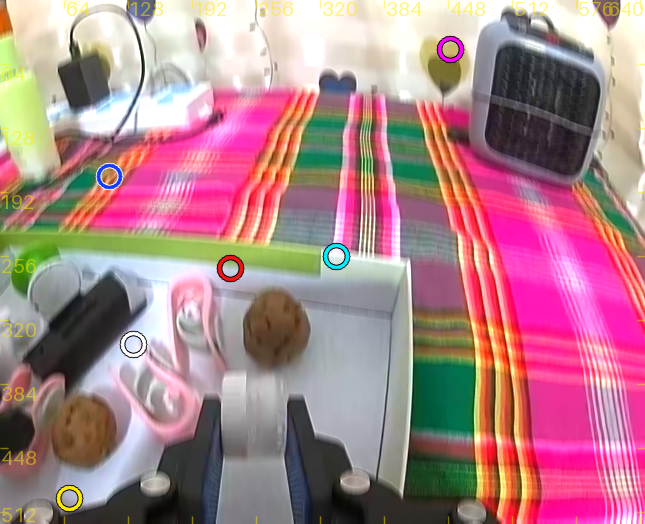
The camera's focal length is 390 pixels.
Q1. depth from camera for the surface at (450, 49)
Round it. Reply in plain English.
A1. The estimated depth of the surface at (450, 49) from the camera is 40 cm.

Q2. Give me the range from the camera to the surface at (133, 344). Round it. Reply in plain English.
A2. The depth of the surface at (133, 344) is 16 cm.

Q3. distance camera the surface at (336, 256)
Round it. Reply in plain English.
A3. The surface at (336, 256) appears at a camera distance of 16 cm.

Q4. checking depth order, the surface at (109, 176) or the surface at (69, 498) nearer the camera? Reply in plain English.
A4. Of the surface at (69, 498) and the surface at (109, 176), the one nearer the lens is the surface at (69, 498).

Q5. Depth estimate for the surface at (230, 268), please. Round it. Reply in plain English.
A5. The surface at (230, 268) appears at a camera distance of 17 cm.

